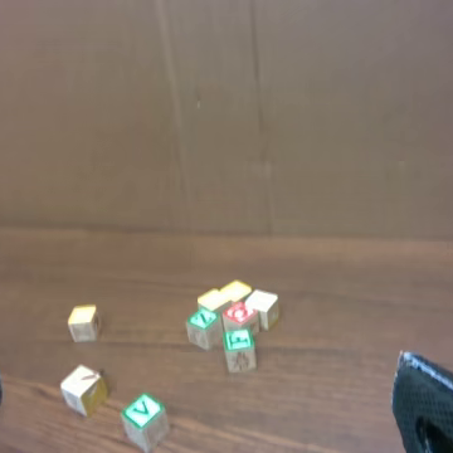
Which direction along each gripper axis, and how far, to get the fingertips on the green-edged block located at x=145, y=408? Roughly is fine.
left by 2 inches, down by 9 inches and forward by 8 inches

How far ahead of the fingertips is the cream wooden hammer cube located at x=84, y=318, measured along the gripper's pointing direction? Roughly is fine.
~13 inches

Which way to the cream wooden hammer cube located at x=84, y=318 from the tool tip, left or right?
left

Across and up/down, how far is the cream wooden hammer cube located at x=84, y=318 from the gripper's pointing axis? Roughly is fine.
left by 5 inches and down by 10 inches

